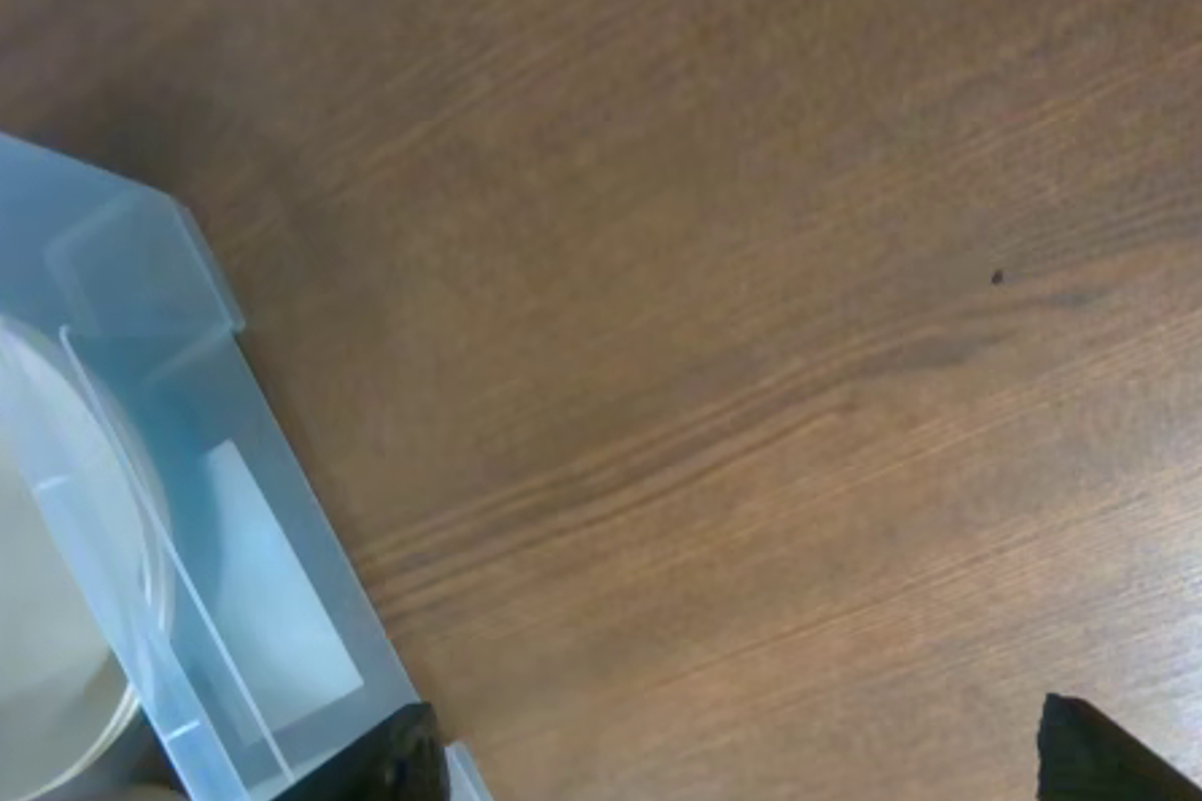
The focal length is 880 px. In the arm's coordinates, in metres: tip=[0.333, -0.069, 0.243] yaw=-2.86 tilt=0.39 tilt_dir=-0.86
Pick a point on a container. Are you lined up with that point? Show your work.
Container: at (57, 254)
Where the gripper would land: (835, 475)
Offset right in the picture ≈ -0.262 m
Offset up in the picture ≈ 0.079 m
Picture right, in the arm's axes = (cos(yaw), sin(yaw)) = (cos(-2.86), sin(-2.86)) = (-0.961, -0.278)
Picture up, in the arm's axes = (-sin(yaw), cos(yaw)) = (0.278, -0.961)
Move = offset right × picture right + offset up × picture up = -0.262 × (-0.961, -0.278) + 0.079 × (0.278, -0.961) = (0.274, -0.003) m
Target = tip + move = (0.333, -0.069) + (0.274, -0.003) = (0.607, -0.072) m
Length of the move = √(0.274² + (-0.003)²) = 0.274 m
Lined up (within 0.02 m)? 0.274 ≥ 0.02, so no
